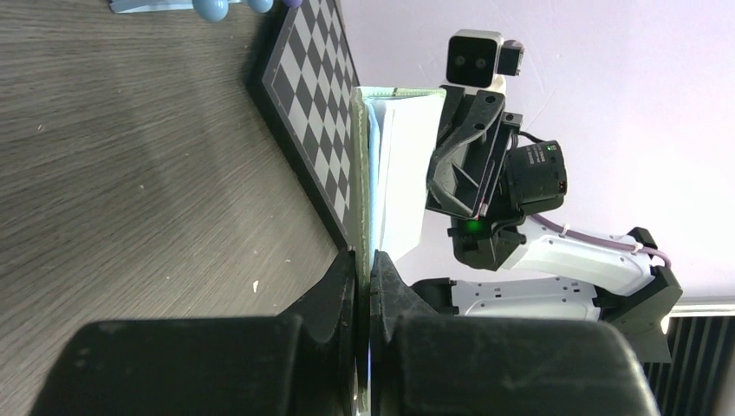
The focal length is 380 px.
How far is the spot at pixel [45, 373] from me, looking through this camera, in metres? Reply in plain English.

The spot at pixel [45, 373] lies at roughly 0.145 m from the camera.

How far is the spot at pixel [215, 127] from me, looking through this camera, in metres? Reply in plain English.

The spot at pixel [215, 127] lies at roughly 0.268 m from the camera.

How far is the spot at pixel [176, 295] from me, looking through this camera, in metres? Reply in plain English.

The spot at pixel [176, 295] lies at roughly 0.216 m from the camera.

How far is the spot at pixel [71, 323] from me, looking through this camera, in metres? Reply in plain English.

The spot at pixel [71, 323] lies at roughly 0.156 m from the camera.

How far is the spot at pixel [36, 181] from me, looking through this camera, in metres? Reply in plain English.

The spot at pixel [36, 181] lies at roughly 0.148 m from the camera.

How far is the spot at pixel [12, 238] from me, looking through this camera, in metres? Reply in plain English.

The spot at pixel [12, 238] lies at roughly 0.138 m from the camera.

